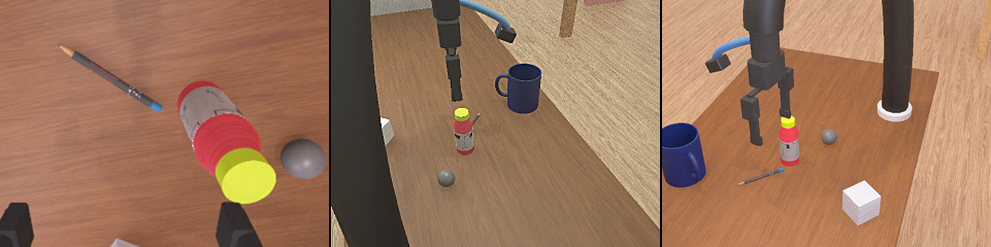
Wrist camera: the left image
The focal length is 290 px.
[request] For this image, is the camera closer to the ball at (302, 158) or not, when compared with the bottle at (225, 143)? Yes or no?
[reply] no
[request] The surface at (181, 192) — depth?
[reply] 32.0 cm
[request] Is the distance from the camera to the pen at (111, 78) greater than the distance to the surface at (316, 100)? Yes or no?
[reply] no
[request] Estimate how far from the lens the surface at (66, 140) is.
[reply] 27.4 cm
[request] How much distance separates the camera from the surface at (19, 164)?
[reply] 28.0 cm
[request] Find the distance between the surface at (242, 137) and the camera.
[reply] 18.3 cm
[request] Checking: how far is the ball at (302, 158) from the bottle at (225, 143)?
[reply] 12.8 cm
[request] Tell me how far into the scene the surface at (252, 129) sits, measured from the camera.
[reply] 19.4 cm
